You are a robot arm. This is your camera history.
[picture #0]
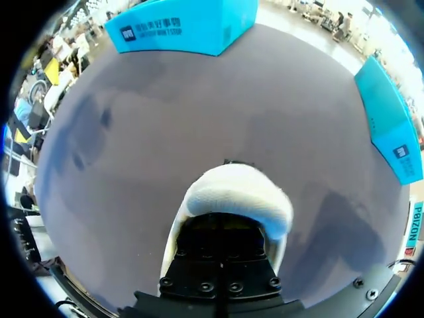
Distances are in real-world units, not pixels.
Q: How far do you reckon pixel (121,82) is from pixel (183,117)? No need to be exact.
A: about 20 cm
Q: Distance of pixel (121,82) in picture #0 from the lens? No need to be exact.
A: about 21 cm
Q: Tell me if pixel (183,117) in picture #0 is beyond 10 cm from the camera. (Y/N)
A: Y
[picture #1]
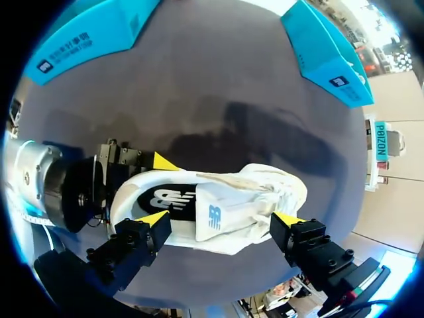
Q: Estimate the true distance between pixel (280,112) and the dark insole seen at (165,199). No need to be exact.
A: about 26 cm
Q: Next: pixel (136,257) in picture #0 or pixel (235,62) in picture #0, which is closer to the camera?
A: pixel (136,257) in picture #0
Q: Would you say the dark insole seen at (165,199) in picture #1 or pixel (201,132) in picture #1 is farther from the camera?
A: pixel (201,132) in picture #1
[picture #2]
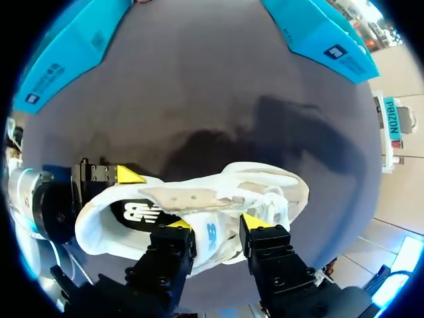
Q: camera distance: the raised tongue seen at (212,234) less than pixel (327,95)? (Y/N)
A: Y
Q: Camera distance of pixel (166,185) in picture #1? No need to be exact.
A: about 16 cm
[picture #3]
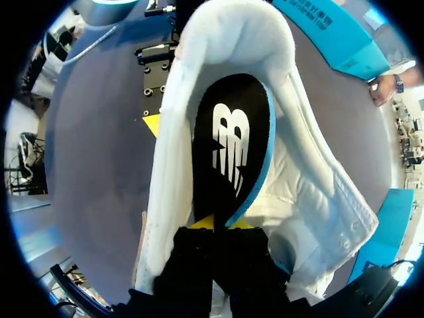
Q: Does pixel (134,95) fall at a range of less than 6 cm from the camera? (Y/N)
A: N
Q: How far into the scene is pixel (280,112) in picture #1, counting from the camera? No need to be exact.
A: about 25 cm
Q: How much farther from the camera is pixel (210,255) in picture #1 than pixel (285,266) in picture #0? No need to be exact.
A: 9 cm
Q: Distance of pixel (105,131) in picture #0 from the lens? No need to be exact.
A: about 18 cm
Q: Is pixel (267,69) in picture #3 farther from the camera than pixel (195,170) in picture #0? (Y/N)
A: N
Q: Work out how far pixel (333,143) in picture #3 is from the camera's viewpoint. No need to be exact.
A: about 16 cm
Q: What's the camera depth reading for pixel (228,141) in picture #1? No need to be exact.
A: about 23 cm
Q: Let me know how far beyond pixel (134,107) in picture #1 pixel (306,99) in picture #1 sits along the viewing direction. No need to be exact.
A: about 10 cm
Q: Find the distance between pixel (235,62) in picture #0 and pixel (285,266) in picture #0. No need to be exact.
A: about 34 cm
